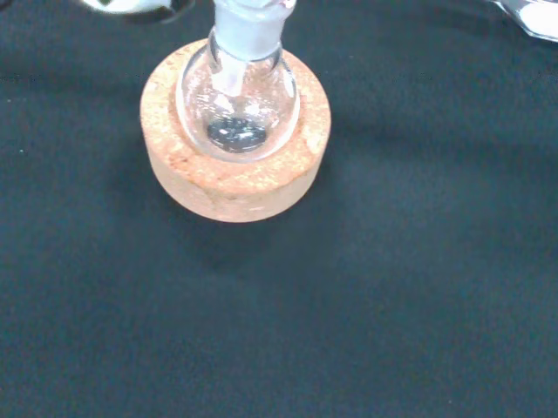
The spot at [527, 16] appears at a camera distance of 30.0 cm.
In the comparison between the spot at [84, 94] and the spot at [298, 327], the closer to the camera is the spot at [298, 327].
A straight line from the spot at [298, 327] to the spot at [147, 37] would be 16.1 cm long.
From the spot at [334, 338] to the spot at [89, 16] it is 19.6 cm.
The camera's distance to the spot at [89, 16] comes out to 26.8 cm.
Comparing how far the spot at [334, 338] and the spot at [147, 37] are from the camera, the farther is the spot at [147, 37].
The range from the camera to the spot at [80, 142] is 23.6 cm.
